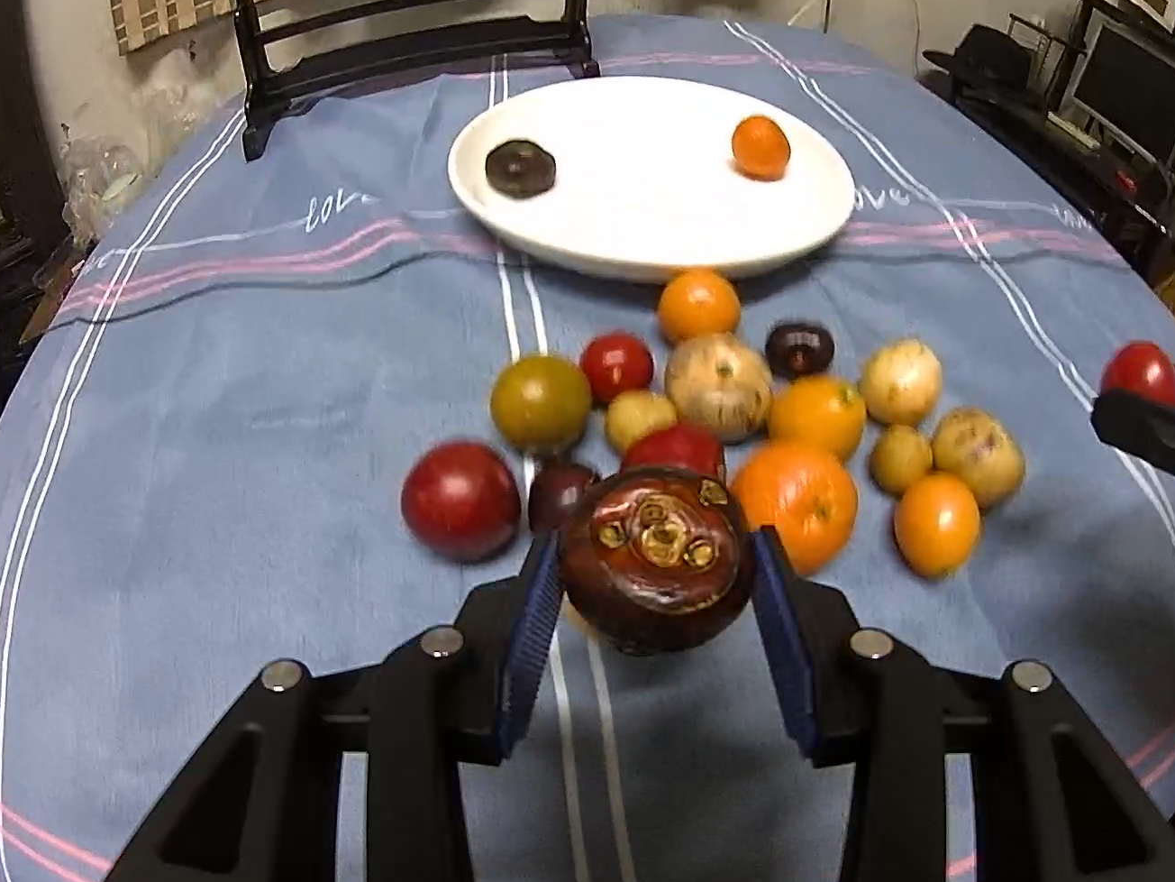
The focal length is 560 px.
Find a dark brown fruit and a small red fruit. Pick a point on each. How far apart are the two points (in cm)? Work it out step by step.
Dark brown fruit: pixel (656, 566), depth ≈ 10.5 cm
Small red fruit: pixel (616, 363), depth ≈ 22.0 cm
Offset across the image ≈ 4.9 cm
Depth offset = 22.0 − 10.5 = 11.5 cm
Distance = √(offset across the image² + depth offset²) = √(4.9² + 11.5²) = 12.5 cm
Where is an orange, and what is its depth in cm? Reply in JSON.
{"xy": [791, 485], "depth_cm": 17.0}
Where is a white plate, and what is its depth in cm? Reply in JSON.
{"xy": [651, 197], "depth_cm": 33.6}
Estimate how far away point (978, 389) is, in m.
0.26
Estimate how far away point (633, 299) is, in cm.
28.0
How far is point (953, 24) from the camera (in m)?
1.08
